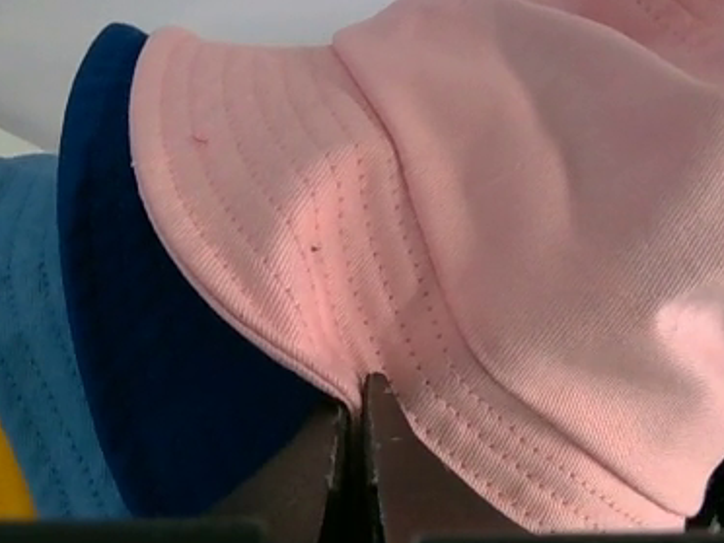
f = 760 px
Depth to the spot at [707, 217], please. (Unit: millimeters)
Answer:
147 mm
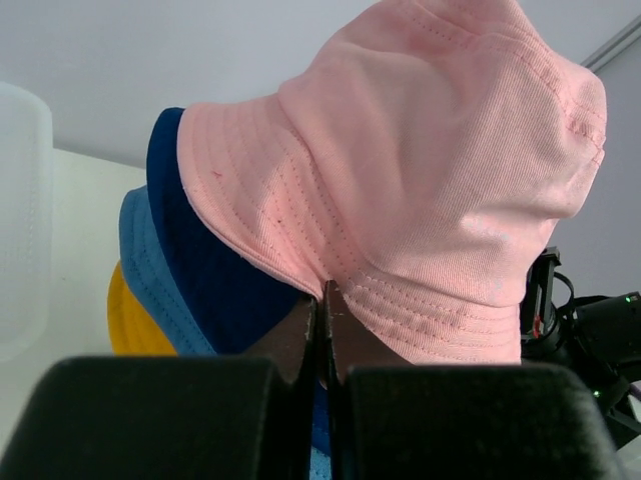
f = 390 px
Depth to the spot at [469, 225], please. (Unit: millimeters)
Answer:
133 mm
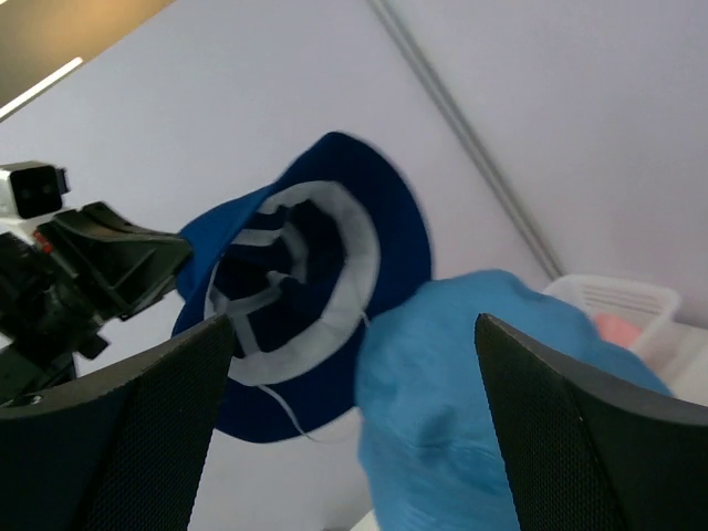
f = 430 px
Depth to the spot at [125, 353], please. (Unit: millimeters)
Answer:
720 mm
